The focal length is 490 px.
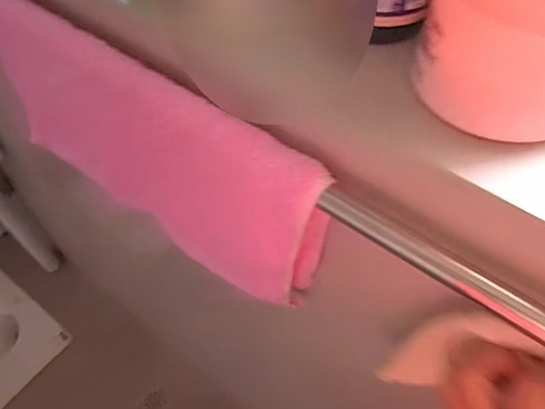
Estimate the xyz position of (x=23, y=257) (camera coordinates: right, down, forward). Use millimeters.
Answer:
(-750, 161, 1447)

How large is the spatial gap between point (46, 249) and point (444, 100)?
1352 mm

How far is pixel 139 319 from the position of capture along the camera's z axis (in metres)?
1.353

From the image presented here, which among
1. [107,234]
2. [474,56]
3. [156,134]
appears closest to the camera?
[474,56]

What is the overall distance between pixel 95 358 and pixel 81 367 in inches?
1.69

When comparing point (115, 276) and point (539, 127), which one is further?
point (115, 276)

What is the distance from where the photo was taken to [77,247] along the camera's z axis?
1.374m

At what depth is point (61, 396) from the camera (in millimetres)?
1264

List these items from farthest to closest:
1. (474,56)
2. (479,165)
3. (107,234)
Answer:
(107,234) → (479,165) → (474,56)

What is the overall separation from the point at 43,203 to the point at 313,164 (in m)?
1.178

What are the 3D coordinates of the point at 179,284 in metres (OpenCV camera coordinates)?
(-0.269, 0.234, 1.394)

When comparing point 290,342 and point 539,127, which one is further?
point 290,342

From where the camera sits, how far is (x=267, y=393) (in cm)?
141.7

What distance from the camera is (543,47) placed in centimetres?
23.0

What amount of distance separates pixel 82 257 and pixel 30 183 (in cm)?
25.2

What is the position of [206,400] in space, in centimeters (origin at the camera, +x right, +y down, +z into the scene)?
(-19.0, 56.8, 136.5)

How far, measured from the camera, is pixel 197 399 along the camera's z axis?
1352mm

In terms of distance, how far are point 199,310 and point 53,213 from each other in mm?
483

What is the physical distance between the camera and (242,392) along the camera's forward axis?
140.0 centimetres

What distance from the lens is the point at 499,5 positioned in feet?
0.730

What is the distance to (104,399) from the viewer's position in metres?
1.287

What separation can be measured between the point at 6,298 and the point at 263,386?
81.0 centimetres

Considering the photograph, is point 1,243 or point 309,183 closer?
point 309,183
